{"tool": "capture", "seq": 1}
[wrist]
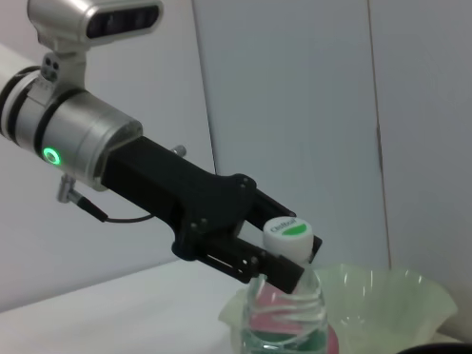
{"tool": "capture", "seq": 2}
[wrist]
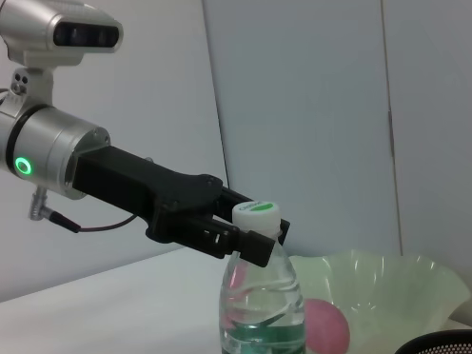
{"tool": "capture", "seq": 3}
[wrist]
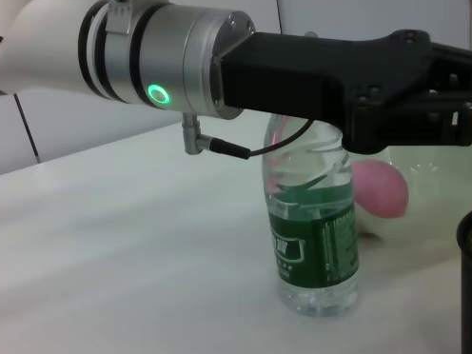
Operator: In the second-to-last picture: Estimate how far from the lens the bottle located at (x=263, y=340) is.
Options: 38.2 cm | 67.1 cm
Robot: 38.2 cm
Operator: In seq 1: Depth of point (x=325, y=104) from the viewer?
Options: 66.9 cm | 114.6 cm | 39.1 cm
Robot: 66.9 cm
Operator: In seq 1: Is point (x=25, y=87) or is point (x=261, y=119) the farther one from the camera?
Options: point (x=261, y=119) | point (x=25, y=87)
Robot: point (x=261, y=119)
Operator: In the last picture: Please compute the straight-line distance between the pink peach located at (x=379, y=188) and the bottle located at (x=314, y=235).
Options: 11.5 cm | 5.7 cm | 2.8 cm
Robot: 11.5 cm
